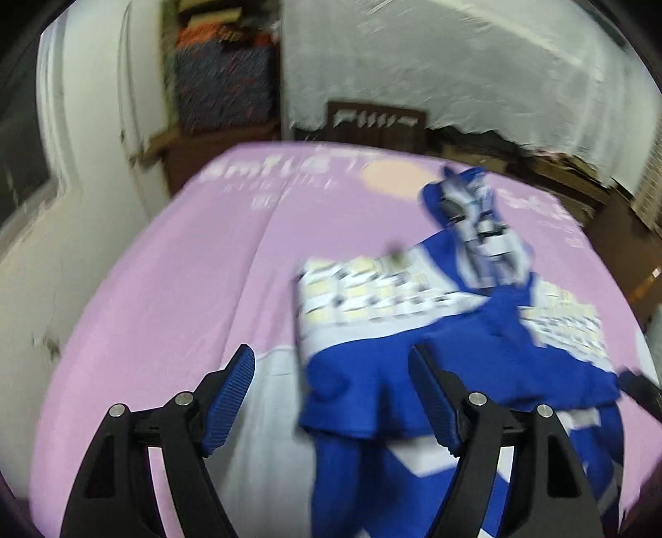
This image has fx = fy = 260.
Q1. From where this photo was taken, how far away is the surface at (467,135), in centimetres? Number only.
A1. 87.8

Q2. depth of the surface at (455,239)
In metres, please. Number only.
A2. 0.263

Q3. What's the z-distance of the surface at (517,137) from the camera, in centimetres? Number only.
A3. 79.9

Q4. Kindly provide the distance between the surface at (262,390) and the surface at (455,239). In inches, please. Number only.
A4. 9.7

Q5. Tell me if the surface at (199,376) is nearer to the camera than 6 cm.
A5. Nope.

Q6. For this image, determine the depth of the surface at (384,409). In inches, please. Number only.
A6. 5.2

